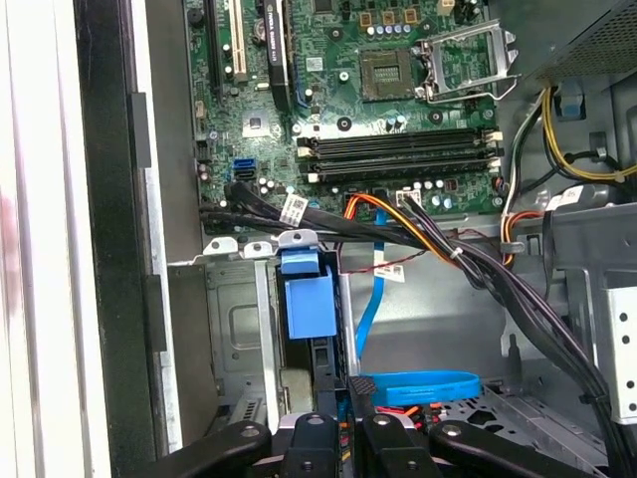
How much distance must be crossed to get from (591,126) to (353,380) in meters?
0.321

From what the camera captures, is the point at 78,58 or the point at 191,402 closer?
the point at 78,58

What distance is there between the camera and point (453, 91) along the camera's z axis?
31.3 centimetres

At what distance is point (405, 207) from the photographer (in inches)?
11.26

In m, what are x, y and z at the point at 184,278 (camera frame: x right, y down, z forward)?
(-0.088, 0.024, 0.265)

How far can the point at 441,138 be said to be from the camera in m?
0.314

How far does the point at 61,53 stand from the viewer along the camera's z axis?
0.335 metres

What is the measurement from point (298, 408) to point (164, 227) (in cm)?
10.0

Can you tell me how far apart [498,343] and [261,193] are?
0.770 ft

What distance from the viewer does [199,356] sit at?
0.922 feet

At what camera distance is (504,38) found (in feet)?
0.986

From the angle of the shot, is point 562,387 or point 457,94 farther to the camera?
point 457,94

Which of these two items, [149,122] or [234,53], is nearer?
[149,122]

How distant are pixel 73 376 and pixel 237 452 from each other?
0.302 m

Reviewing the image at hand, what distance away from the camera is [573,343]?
0.704ft

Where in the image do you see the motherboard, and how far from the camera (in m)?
(378,90), 0.320 m

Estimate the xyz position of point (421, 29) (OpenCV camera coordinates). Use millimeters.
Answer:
(87, -176, 322)

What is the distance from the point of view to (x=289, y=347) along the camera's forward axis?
17.9 centimetres
